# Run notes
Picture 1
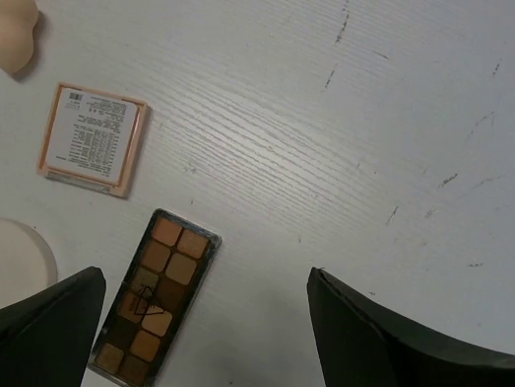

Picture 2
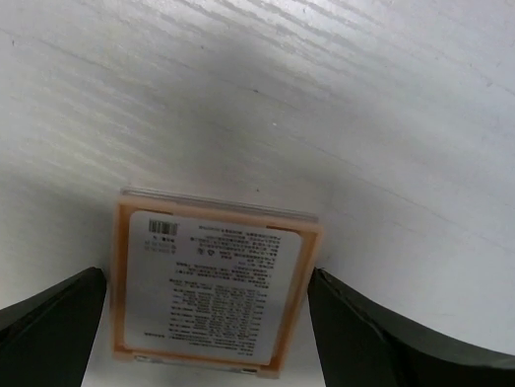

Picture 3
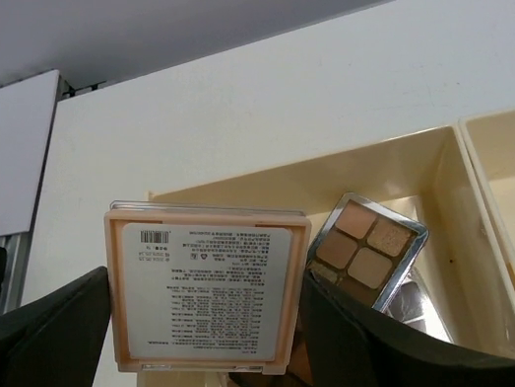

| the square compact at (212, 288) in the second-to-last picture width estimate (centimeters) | 7.1 |
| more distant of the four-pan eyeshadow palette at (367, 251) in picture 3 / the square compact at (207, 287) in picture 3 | four-pan eyeshadow palette |
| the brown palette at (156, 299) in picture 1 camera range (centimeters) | 27.8 |
